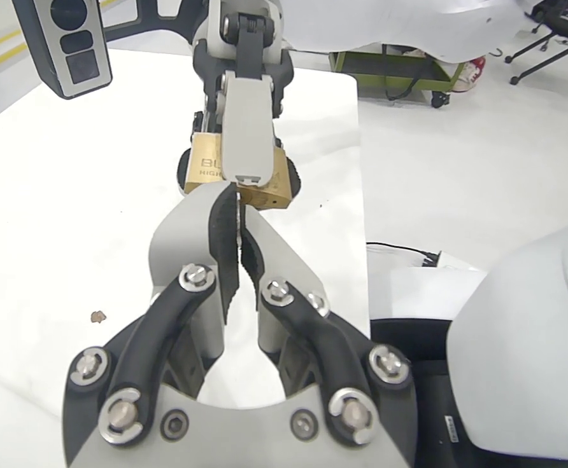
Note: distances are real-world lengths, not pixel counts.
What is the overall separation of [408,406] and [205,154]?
0.111m

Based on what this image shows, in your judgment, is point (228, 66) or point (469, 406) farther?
point (469, 406)

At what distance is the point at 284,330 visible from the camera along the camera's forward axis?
8.3cm

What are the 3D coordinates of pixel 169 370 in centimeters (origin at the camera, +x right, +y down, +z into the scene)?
(-2.7, 3.2, 7.0)

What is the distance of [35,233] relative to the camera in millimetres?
305

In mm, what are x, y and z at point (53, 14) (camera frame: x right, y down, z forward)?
(-109, -105, 122)

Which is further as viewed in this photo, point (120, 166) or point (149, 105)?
point (149, 105)

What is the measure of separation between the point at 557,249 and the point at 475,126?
1.810m

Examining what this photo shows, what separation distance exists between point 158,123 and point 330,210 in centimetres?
29.9

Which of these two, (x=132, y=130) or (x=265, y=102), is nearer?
(x=265, y=102)

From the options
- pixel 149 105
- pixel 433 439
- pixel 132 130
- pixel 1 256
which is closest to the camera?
pixel 1 256

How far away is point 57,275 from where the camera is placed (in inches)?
11.04

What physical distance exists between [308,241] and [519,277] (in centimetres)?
19.1

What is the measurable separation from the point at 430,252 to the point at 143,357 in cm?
122.1

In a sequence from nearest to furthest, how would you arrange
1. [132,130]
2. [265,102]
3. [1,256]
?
[265,102], [1,256], [132,130]

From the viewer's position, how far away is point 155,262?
3.44 inches

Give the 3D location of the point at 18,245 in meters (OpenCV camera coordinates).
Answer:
(-0.284, 0.014, 0.293)

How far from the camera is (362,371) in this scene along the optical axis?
71 mm

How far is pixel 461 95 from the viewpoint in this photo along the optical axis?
6.451 ft

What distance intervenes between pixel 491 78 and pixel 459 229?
5.376ft

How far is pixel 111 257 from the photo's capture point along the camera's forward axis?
300 millimetres

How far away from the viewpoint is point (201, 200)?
0.312ft

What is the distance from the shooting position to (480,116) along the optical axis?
1815 mm
